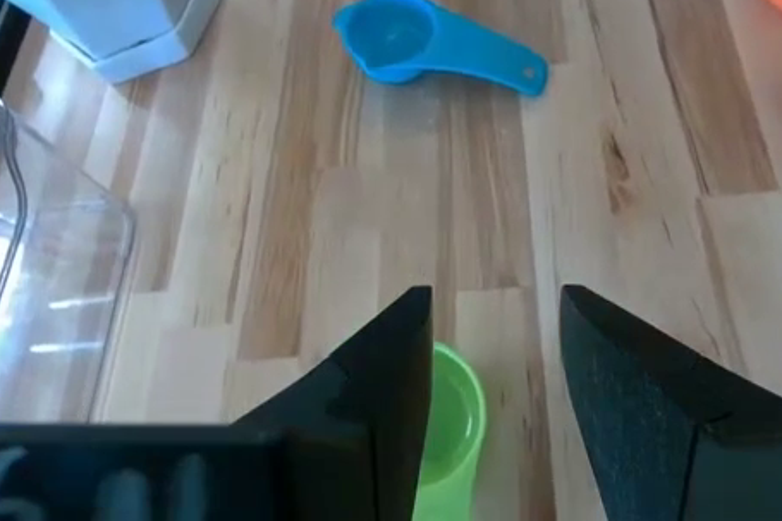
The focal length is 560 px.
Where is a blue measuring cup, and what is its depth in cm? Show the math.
Location: (408, 38)
Endpoints: (339, 31), (528, 48)
Apparent span = √((528 − 339)² + (48 − 31)²) = 190 px
True span ≈ 12.0 cm
Distance from the camera = focal length × true span ÷ apparent span = 560 × 12.0 ÷ 190 = 35.4 cm
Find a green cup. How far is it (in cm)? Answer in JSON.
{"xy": [454, 429], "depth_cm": 27.3}
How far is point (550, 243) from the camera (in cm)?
30.8
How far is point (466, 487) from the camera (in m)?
0.235
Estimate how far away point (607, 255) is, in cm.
29.9
